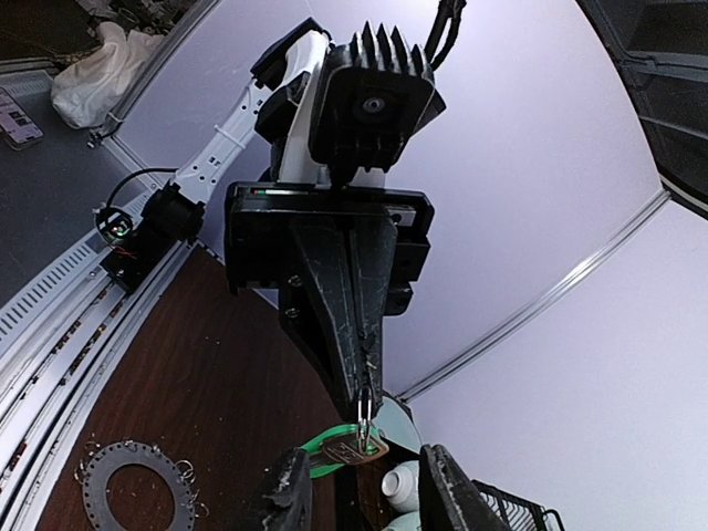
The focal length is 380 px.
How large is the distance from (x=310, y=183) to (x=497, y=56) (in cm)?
65.0

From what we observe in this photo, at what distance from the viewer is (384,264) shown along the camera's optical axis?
0.15m

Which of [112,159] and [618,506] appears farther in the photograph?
[112,159]

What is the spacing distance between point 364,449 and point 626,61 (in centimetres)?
346.5

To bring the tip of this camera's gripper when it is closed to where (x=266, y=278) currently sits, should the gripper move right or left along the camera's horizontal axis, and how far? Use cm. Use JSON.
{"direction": "left", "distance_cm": 4.7}

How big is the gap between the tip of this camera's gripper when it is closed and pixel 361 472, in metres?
0.62

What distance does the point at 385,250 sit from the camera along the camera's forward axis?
152 millimetres

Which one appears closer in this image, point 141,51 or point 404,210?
point 404,210

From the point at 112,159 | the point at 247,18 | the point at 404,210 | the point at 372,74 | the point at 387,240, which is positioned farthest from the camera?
the point at 112,159

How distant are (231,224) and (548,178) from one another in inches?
30.92

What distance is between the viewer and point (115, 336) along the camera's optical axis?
424mm

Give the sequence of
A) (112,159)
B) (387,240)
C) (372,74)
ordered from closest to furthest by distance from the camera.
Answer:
(372,74) < (387,240) < (112,159)

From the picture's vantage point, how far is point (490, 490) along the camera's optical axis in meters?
0.41

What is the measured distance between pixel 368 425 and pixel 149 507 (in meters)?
0.37

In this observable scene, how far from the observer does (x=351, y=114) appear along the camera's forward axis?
116 millimetres

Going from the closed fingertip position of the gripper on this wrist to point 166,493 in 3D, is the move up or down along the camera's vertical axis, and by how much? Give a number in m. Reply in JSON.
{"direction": "down", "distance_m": 0.213}

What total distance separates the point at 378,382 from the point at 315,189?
0.09m

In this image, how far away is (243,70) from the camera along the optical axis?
0.62 m

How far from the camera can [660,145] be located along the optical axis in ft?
8.07

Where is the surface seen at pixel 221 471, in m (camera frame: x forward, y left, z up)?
(0.420, 0.181, -0.277)

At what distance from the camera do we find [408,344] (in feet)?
3.13

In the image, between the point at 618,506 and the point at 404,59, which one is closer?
the point at 404,59

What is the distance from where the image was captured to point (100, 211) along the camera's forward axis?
0.52 m

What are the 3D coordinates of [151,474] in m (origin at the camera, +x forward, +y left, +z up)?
(0.339, 0.240, -0.244)

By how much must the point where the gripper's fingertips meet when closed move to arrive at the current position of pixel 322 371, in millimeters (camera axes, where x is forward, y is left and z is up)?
(56, 16, 11)

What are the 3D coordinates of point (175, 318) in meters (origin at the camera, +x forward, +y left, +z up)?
(0.541, 0.290, -0.088)

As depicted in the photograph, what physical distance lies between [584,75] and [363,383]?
83.0 centimetres
